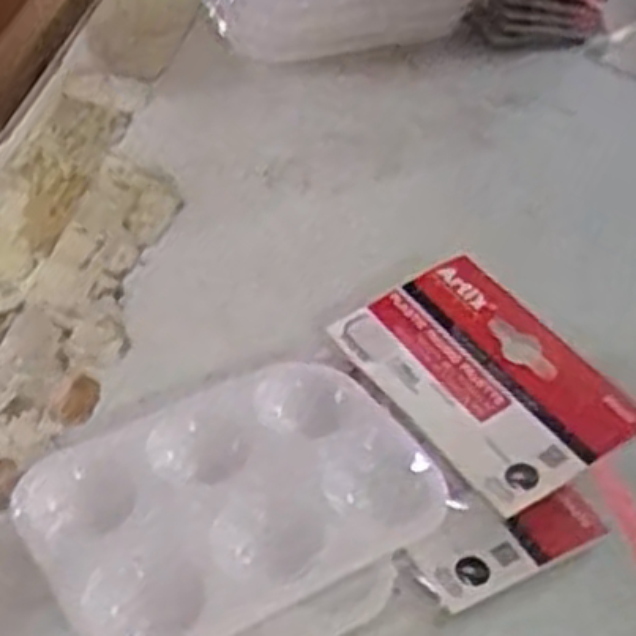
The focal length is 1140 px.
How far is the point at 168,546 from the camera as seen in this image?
339 millimetres

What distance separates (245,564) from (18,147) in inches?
10.17

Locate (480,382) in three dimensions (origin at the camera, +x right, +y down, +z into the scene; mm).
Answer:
(56, 22, 395)

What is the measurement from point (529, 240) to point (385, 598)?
217 millimetres

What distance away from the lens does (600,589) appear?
366mm

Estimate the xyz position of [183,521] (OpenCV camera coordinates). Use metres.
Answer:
(-0.041, 0.062, 0.347)

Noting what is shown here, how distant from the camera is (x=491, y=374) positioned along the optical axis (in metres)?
0.40

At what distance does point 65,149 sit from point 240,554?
248 millimetres

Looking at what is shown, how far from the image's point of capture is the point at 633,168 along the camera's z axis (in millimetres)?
537

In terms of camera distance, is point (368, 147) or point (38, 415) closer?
point (38, 415)

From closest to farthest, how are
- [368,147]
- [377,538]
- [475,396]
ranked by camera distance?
1. [377,538]
2. [475,396]
3. [368,147]

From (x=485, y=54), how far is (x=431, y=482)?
0.29 metres

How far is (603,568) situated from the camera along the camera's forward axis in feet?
1.22

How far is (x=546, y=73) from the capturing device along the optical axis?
58.4 cm

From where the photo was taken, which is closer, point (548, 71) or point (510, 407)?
point (510, 407)

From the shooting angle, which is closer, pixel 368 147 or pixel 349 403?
pixel 349 403

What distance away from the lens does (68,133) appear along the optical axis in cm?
52.5

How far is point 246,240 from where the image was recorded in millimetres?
487

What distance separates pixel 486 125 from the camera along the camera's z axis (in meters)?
0.56

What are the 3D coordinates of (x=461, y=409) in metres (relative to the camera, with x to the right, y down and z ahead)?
(0.048, 0.031, 0.389)

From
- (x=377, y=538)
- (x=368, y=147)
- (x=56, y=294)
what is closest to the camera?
(x=377, y=538)

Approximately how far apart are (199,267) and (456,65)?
0.19 metres

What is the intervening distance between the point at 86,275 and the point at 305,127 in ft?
0.48
